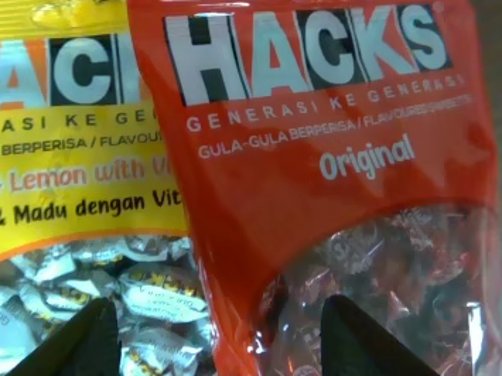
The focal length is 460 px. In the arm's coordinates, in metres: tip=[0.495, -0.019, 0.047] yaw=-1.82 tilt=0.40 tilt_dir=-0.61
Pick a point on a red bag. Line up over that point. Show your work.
Red bag: at (304, 20)
Where the gripper would land: (206, 314)
Gap right in the image ≈ 0.027 m
Gap up in the image ≈ 0.071 m
Image right, in the arm's axes = (cos(yaw), sin(yaw)) = (cos(-1.82), sin(-1.82)) = (-0.247, -0.969)
Image up, in the arm's axes = (-sin(yaw), cos(yaw)) = (0.969, -0.247)
Move = gap right × image right + gap up × image up = 0.027 × (-0.247, -0.969) + 0.071 × (0.969, -0.247) = (0.062, -0.044) m
Target = tip + move = (0.495, -0.019) + (0.062, -0.044) = (0.557, -0.063) m
Length of the move = √(0.062² + (-0.044)²) = 0.076 m
Lined up already (within 0.02 m)? 0.076 ≥ 0.02, so no
